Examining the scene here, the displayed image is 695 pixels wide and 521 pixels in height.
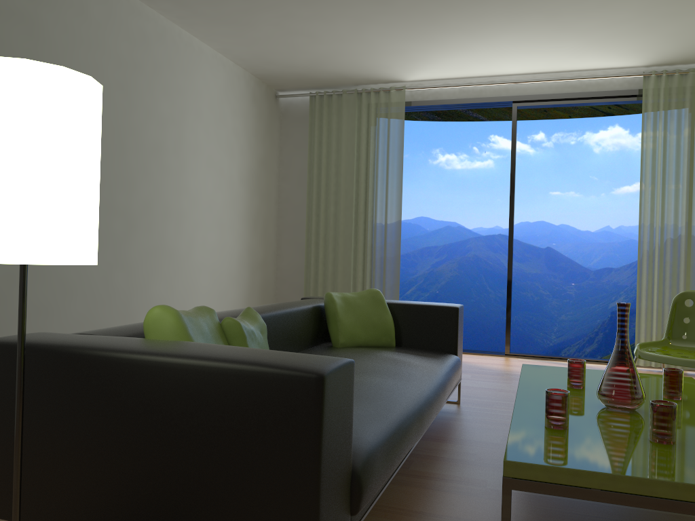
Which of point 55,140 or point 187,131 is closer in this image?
point 55,140

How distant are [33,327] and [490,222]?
9.61 metres

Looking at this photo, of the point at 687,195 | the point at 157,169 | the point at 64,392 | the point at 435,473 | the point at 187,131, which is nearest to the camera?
the point at 64,392

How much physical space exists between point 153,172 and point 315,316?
1.83m

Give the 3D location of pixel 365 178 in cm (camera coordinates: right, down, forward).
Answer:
(18, -83, 605)

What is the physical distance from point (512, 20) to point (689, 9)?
1160 mm

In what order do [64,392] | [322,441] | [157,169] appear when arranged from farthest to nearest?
[157,169] → [64,392] → [322,441]

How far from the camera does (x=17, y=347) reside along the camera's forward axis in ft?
4.20

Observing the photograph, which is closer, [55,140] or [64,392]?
[55,140]

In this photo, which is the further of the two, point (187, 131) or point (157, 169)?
point (187, 131)

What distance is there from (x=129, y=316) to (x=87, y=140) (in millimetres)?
3149

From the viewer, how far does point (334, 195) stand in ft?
20.1

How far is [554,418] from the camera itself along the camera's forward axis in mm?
1952

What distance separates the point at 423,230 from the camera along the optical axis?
11947mm

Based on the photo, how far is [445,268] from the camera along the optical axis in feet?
39.1

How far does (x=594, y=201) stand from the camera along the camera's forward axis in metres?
11.2

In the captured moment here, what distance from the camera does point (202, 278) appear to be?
16.6 feet

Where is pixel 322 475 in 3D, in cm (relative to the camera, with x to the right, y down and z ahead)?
(-6, 49, 136)

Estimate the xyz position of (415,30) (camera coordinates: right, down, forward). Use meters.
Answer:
(0.52, -1.75, 4.58)

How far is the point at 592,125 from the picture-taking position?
11246mm

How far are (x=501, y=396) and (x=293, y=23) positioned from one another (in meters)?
3.08

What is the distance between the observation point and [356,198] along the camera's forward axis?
609 cm

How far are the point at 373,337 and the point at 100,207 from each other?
1.95 metres
